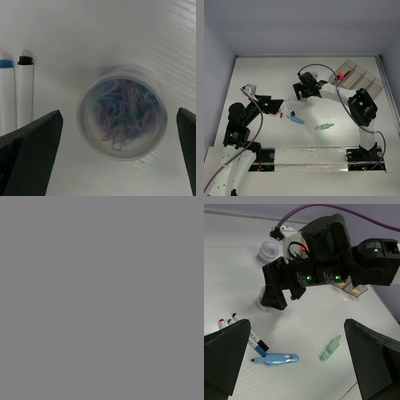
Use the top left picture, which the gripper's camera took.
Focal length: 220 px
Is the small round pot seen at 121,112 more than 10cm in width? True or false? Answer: False.
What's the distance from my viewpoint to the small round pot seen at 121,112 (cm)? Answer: 14.8cm.
